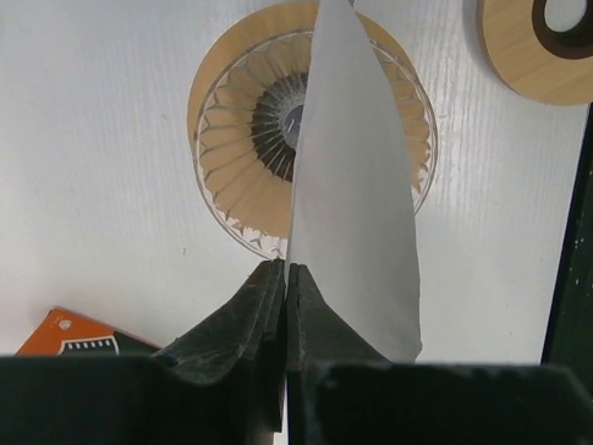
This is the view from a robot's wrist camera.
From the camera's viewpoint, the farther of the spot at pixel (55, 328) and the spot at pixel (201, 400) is the spot at pixel (55, 328).
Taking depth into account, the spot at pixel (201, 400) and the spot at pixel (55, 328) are 15.7 inches apart.
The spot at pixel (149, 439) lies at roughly 1.5 inches from the camera.
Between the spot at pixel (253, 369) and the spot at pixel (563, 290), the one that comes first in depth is the spot at pixel (253, 369).
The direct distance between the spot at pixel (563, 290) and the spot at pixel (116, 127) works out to 14.8 inches.
